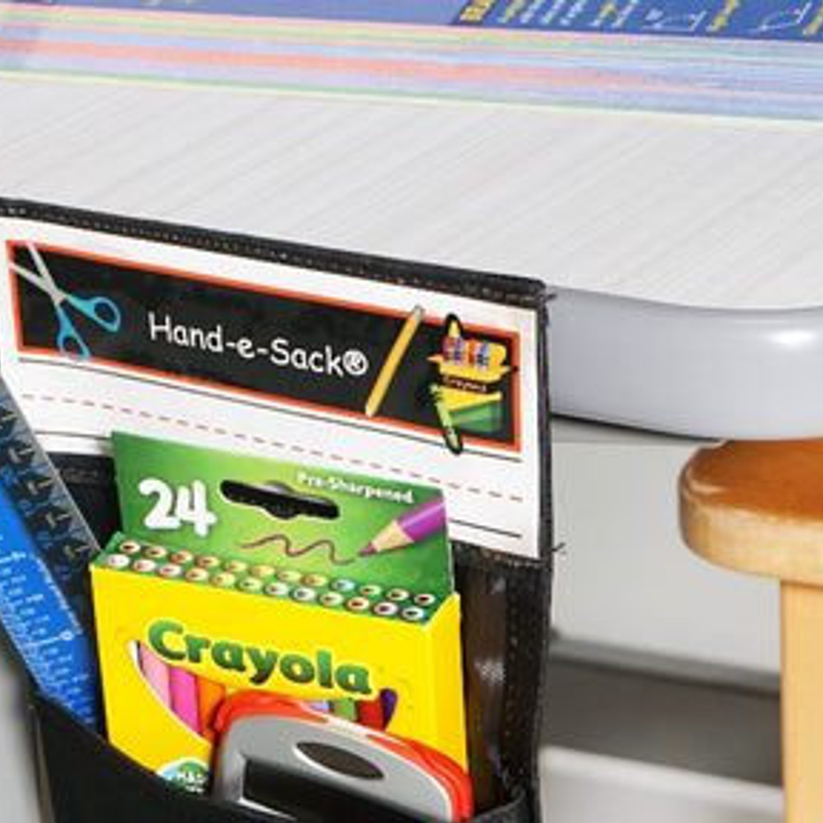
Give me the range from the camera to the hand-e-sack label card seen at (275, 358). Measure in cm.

110.1 cm.

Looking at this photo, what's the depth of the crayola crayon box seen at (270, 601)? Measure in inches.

44.6 in.

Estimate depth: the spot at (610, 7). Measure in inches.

46.9 in.

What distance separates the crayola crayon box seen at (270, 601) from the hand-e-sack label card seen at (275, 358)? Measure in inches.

2.7 in.

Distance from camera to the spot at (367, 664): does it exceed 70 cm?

Yep.

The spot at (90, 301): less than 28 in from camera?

Nope.

